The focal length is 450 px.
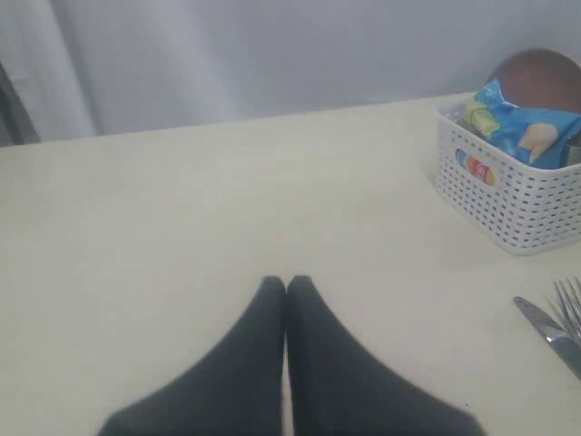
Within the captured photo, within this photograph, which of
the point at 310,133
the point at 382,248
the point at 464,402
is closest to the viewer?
the point at 464,402

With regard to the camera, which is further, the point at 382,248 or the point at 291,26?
the point at 291,26

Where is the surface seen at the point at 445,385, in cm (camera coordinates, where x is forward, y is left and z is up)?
(29.9, -10.4, -12.4)

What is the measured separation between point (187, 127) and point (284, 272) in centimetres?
39.1

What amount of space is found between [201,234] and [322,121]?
290mm

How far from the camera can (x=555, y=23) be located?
68.5cm

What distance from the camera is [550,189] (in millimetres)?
348

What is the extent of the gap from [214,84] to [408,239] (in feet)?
1.378

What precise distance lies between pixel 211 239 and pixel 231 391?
39.0 centimetres

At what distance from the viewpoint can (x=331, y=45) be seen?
678 millimetres

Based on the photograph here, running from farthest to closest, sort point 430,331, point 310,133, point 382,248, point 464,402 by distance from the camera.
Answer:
point 310,133 > point 382,248 > point 430,331 > point 464,402

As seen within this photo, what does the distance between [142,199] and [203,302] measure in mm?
191

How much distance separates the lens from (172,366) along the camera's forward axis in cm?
32.9

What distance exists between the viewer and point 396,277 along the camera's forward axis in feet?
1.249

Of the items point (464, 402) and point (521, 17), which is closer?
point (464, 402)

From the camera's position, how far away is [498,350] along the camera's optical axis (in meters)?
0.317

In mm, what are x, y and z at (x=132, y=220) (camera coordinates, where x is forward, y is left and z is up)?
(485, 170, -24)

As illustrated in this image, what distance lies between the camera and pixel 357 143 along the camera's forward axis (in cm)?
59.1

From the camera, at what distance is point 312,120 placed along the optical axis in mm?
665

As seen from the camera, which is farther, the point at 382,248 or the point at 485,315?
the point at 382,248

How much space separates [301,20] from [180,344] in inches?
19.44

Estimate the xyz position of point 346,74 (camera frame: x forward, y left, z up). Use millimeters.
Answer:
(703, -90, 193)

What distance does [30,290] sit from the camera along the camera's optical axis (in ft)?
1.335
